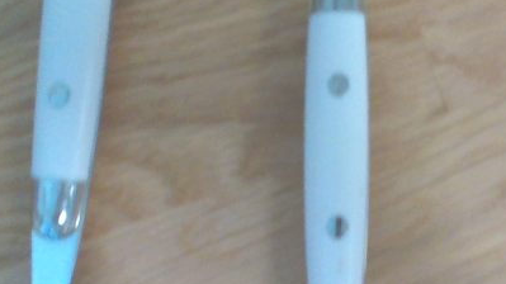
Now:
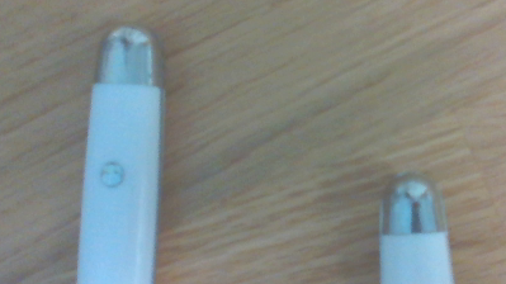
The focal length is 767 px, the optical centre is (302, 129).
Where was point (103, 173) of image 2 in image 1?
out of view
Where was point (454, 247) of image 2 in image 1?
[372, 36]
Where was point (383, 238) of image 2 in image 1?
[311, 17]
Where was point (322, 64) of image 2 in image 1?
out of view
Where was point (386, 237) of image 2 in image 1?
[313, 15]
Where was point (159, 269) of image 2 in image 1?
[113, 42]
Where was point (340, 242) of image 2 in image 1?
[275, 28]
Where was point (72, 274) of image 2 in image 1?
[36, 42]
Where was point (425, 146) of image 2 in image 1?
out of view
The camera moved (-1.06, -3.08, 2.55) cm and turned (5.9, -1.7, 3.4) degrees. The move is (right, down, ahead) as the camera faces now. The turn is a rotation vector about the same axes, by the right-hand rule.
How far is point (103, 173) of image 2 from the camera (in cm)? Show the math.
In image 1: out of view, so can't triangulate
Depth ~ 16.1 cm
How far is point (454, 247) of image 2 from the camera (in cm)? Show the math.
In image 1: (372, 36)
Lens distortion: small
Without the rotation = (372, 36) rotated by (-5.9, 1.7, -3.4) degrees = (391, 111)
Shift in y = 111 - 247 = -136 px
Pixels from centre = 111 - 129 = -18 px
Depth = (focal length * move down - pixels from centre * move ahead) / shift = (767 * (-3.08) - (-18) * 2.55) / (-136) = (-2362.36 - (-45.9)) / (-136) = -2316.46 / (-136) = 17.0 cm
